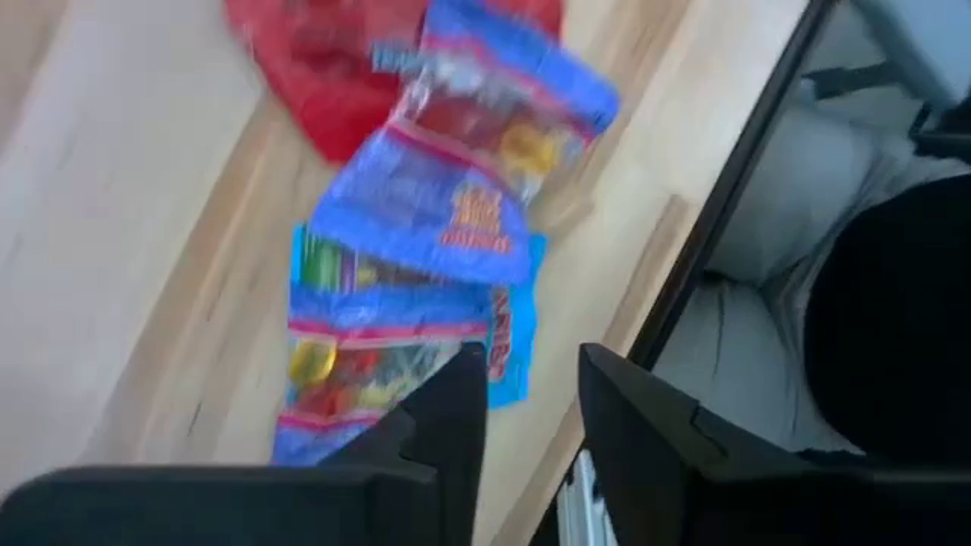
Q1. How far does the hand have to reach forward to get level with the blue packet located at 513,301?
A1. ~8.1 cm.

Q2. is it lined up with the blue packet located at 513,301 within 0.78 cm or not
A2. No.

